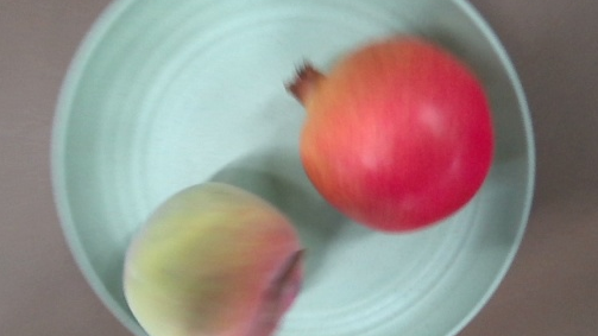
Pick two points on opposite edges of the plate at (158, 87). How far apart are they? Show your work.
Actual size ≈ 22.9 cm
Edge pixels: (51, 160), (534, 160)
Size in pixels = 534 - 51 = 483 px
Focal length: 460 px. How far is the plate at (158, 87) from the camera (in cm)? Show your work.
Depth = focal length × actual size / size in pixels = 460 × 22.9 / 483 = 21.8 cm
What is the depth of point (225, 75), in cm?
22.5
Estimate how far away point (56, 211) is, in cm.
25.4
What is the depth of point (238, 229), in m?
0.180
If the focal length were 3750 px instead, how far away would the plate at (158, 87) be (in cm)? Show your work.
Depth = focal length × actual size / size in pixels = 3750 × 22.9 / 483 = 177.8 cm
